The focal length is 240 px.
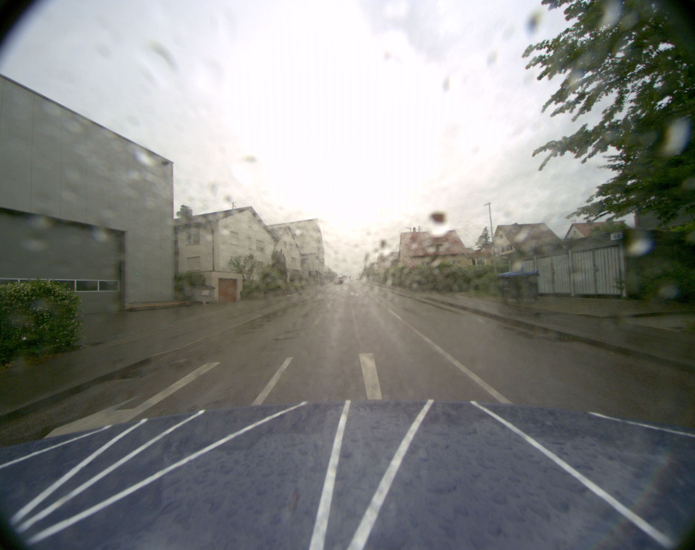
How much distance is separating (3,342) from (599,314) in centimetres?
1462

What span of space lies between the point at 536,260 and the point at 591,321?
544 centimetres

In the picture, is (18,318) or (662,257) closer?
(18,318)

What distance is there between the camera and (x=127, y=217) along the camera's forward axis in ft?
50.5

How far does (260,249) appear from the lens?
31.8 metres

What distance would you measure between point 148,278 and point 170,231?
380 centimetres

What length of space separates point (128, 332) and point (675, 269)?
59.2ft

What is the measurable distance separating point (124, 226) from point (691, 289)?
25.1m

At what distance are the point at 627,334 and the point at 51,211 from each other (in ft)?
74.3

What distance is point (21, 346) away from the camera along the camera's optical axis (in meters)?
4.84

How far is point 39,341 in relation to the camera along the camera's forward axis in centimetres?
510

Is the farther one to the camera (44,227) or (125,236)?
(125,236)

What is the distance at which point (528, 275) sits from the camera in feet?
32.5

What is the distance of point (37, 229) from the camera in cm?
1197

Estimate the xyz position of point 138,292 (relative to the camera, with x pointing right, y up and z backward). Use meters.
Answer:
(-13.55, -0.95, -15.71)

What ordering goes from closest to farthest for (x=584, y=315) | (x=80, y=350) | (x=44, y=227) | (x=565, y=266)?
(x=80, y=350)
(x=584, y=315)
(x=565, y=266)
(x=44, y=227)

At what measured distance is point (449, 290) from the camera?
21695 mm

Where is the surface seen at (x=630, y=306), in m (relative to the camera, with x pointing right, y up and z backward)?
(8.69, -0.87, -7.54)

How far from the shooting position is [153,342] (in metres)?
7.00

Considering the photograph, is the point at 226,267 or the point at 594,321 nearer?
the point at 594,321

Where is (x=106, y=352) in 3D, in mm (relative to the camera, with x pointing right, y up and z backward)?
(-5973, -1833, -6003)

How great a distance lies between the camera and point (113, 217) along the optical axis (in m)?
14.6

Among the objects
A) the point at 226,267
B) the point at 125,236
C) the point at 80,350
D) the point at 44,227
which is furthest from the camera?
the point at 226,267
